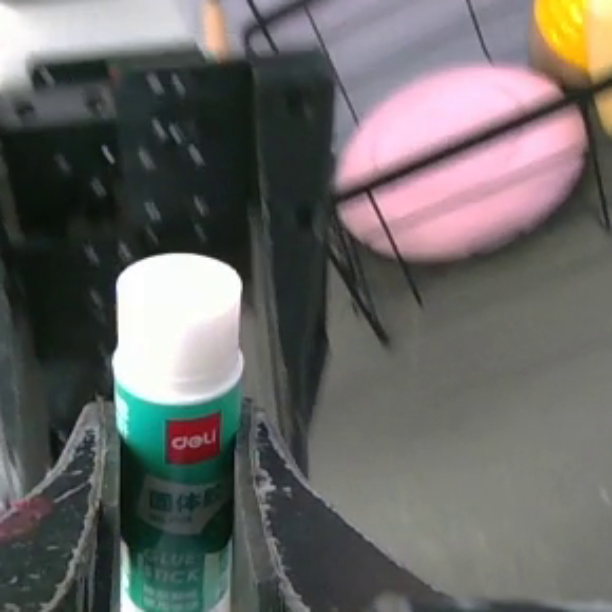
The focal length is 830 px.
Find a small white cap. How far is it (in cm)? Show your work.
Pixel: (176, 298)
Endpoints: (178, 254), (178, 393)
Span in pixels = 393 − 254 = 139 px
Actual span ≈ 1.9 cm
Depth = focal length × actual span ÷ span in pixels = 830 × 1.9 ÷ 139 = 11.3 cm
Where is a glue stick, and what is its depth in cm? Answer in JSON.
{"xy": [176, 361], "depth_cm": 11.2}
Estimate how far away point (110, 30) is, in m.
0.229
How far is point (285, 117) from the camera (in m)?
0.217
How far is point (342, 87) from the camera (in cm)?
79.2
